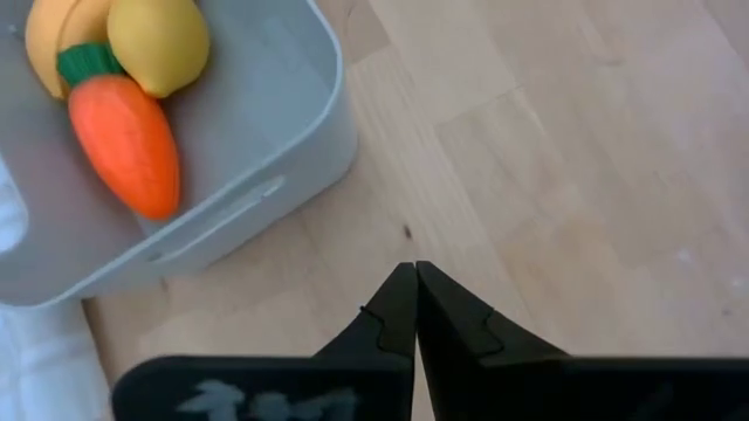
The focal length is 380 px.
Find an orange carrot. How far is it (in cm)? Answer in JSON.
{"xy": [121, 126], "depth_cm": 17.0}
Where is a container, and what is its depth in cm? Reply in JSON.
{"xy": [261, 117], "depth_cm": 19.4}
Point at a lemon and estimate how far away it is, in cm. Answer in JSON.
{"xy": [157, 28], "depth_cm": 17.2}
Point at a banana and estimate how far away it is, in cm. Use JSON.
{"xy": [66, 22], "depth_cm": 17.6}
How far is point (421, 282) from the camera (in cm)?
8.7
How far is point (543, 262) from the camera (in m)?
0.172
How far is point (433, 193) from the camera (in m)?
0.182
